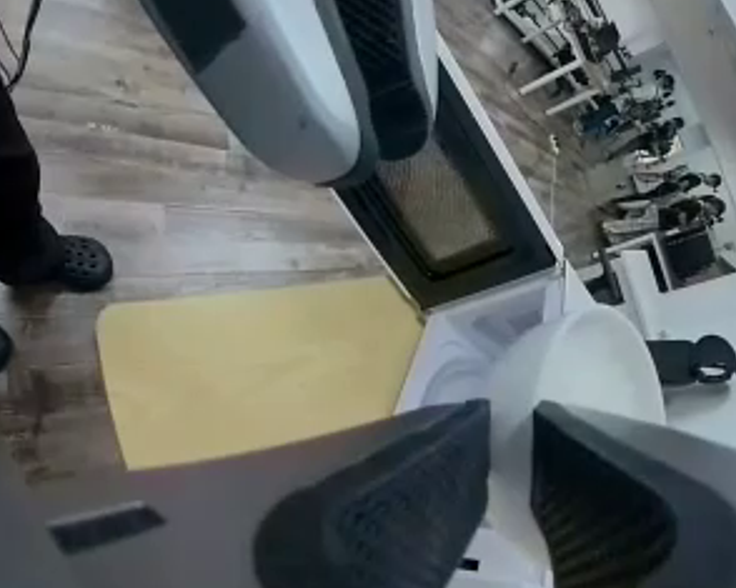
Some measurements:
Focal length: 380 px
Pixel (x=436, y=278) vs pixel (x=659, y=108): is the first one farther from the camera? (Y/N)
N.
Pixel (x=259, y=266) vs pixel (x=652, y=3): is the first one farther from the camera? (Y/N)
N.
Pixel (x=592, y=176) vs pixel (x=619, y=16): is the first one farther from the camera? (Y/N)
Y.
i need the depth for pixel (x=251, y=91)
Around 0.07m.
Please determine how far apart pixel (x=659, y=108) and pixel (x=251, y=91) are.
Around 4.88m.
How far is pixel (x=259, y=266) from pixel (x=652, y=3)?
Around 4.70m.
